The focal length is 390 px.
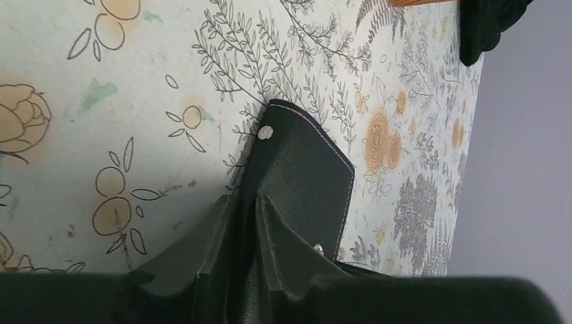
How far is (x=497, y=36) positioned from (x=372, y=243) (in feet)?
1.10

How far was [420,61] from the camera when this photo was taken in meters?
0.35

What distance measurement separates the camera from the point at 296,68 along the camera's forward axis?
18.2 centimetres

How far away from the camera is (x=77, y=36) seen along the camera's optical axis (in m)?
0.09

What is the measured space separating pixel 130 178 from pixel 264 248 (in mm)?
47

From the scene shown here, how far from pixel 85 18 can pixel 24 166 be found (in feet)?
0.13

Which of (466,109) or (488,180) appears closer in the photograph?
(466,109)

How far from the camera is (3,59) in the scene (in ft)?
0.26

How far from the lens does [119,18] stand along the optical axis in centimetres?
10.3

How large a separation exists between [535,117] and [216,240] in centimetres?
66.6

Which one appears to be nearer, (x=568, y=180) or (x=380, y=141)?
(x=380, y=141)

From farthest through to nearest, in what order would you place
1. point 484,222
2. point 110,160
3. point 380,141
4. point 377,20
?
point 484,222
point 380,141
point 377,20
point 110,160

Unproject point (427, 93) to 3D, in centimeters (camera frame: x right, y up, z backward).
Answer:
(13.2, 6.5, -38.2)

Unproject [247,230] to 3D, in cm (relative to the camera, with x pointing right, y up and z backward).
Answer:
(-1.4, -2.5, -14.5)

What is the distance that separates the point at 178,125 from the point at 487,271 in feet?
1.95

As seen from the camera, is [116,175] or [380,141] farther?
[380,141]

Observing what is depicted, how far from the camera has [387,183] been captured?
0.31 metres

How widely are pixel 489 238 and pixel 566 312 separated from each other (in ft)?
0.40

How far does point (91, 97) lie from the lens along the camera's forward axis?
0.10m

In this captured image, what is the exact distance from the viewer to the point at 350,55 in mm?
231

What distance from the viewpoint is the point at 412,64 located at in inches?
13.07

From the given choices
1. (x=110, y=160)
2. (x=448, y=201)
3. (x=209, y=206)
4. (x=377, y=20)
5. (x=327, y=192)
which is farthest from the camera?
(x=448, y=201)

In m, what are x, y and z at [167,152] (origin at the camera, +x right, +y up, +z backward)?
(-0.038, 0.003, -0.123)
